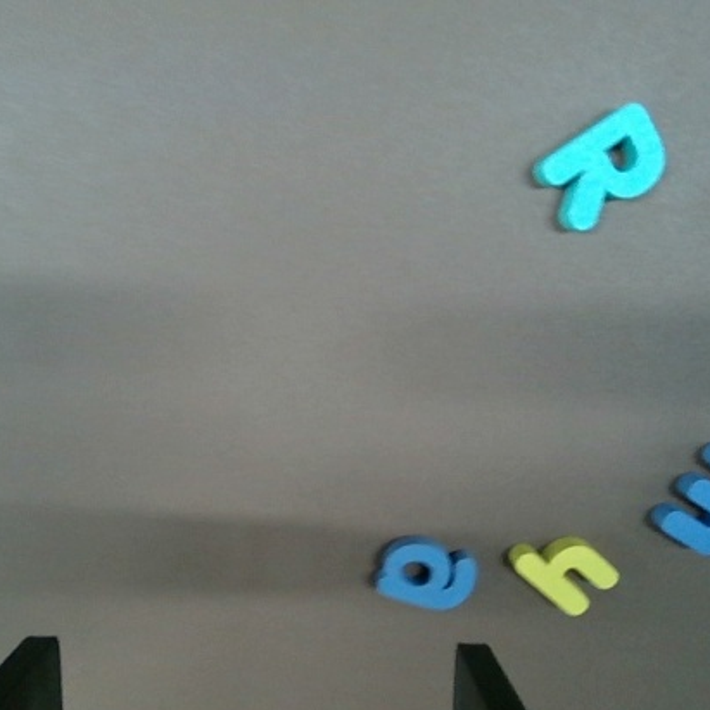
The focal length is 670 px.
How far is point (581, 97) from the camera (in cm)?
20.3
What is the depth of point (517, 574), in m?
0.248
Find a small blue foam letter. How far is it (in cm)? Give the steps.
Location: (581, 168)
Endpoints: (582, 134), (623, 197)
Apparent size = √((623 − 582)² + (197 − 134)²) = 75 px
True size ≈ 2.3 cm
Depth = focal length × true size ÷ apparent size = 670 × 2.3 ÷ 75 = 20.5 cm
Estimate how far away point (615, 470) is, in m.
0.235
